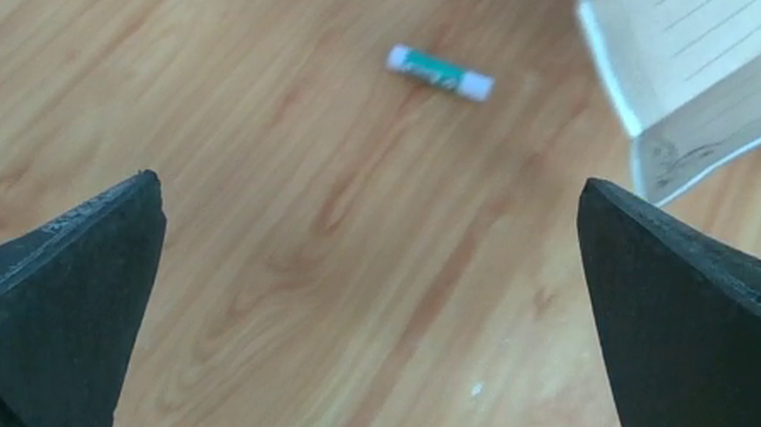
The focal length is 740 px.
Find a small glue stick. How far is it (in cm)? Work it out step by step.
Position in the image: (444, 75)
Opposite edges: (389, 54), (489, 91)
Size in the image = sqrt((489 - 389)^2 + (91 - 54)^2) = 107 px
Actual size ≈ 8.3 cm
Distance from the camera = focal length * actual size / size in the image = 740 * 8.3 / 107 = 57.4 cm
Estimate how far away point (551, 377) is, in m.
0.49
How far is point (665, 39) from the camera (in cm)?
28.8
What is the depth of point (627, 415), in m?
0.12
